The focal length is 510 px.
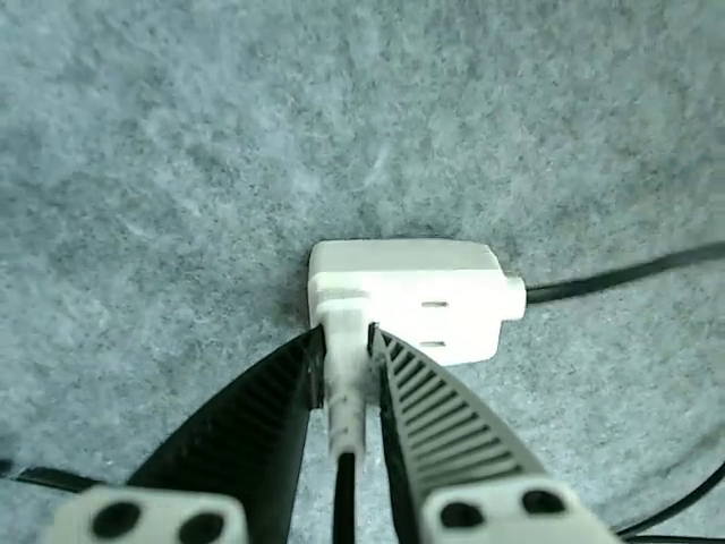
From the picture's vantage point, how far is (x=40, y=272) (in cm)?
12.7

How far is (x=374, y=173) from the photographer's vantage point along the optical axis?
0.438ft

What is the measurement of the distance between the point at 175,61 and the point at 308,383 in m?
0.077

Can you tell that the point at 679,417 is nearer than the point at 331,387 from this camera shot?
No

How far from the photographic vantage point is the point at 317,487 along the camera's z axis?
179mm

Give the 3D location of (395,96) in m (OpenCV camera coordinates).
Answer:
(0.008, -0.043, 0.126)

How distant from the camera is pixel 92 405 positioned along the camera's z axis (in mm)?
146

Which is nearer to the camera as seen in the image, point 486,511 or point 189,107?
point 486,511

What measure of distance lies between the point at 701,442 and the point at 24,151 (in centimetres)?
25.9

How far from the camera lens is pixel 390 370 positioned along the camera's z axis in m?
0.111

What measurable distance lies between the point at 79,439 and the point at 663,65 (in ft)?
0.639

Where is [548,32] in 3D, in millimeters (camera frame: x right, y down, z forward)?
(46, -60, 127)

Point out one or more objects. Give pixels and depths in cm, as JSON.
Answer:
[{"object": "plug", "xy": [342, 411], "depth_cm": 11.6}, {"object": "socket", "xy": [418, 297], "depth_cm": 13.0}]

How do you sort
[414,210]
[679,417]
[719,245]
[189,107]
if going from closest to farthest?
[189,107] < [414,210] < [719,245] < [679,417]

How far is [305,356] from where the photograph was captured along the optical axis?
11.8cm

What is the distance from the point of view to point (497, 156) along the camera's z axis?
0.139m

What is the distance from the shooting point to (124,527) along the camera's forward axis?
7.1 cm
